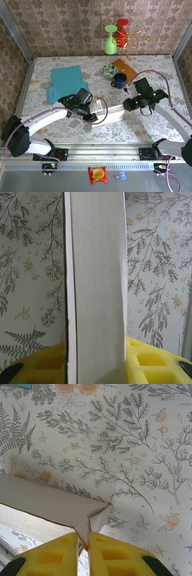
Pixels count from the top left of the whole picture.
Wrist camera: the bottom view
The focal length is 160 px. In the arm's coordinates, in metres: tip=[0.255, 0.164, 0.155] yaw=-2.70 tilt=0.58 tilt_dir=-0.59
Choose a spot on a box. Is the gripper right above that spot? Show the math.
Box: at (28, 498)
Where the gripper would land: (112, 509)
Error right in the picture ≈ -0.066 m
Error up in the picture ≈ 0.022 m
Picture right, in the arm's axes = (cos(yaw), sin(yaw)) = (cos(-2.70), sin(-2.70)) = (-0.904, -0.427)
Picture up, in the arm's axes = (-sin(yaw), cos(yaw)) = (0.427, -0.904)
Move = error right × picture right + error up × picture up = -0.066 × (-0.904, -0.427) + 0.022 × (0.427, -0.904) = (0.069, 0.008) m
Target = tip + move = (0.255, 0.164) + (0.069, 0.008) = (0.324, 0.172) m
Length of the move = √(0.069² + 0.008²) = 0.069 m
Lined up (within 0.02 m)? 0.069 ≥ 0.02, so no
